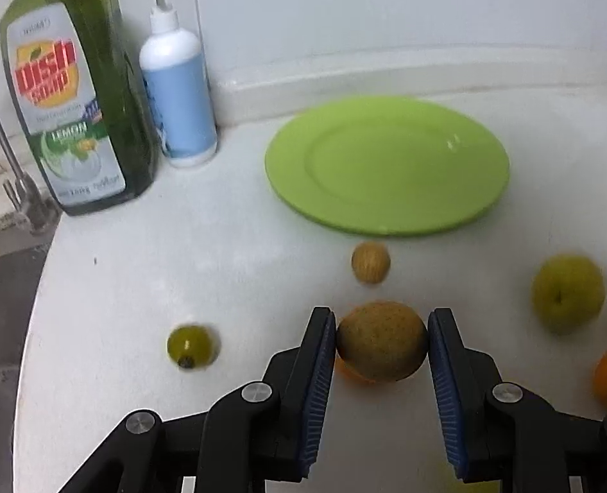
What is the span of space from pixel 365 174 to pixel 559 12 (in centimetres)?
42.2

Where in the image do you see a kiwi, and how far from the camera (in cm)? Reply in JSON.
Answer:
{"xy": [382, 340], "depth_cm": 11.1}

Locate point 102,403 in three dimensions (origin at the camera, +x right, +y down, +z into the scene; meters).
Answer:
(-0.132, 0.099, 0.215)

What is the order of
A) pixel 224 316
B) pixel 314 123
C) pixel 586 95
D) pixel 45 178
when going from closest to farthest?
pixel 224 316, pixel 45 178, pixel 314 123, pixel 586 95

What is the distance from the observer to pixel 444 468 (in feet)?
0.555

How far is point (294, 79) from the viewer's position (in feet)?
1.390

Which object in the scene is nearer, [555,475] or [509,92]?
[555,475]

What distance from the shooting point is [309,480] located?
17.6 centimetres

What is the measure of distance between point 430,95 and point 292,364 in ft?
1.503

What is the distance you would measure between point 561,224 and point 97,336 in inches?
14.73

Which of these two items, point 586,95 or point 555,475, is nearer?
point 555,475

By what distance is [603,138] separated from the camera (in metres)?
0.372

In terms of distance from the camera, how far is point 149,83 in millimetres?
317

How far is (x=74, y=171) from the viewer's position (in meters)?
0.312

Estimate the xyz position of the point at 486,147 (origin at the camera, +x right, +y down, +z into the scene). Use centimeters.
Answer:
(17.2, -9.4, 33.7)

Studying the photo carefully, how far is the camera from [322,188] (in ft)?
1.065

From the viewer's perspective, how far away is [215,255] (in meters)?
0.298

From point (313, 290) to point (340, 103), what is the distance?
0.240m
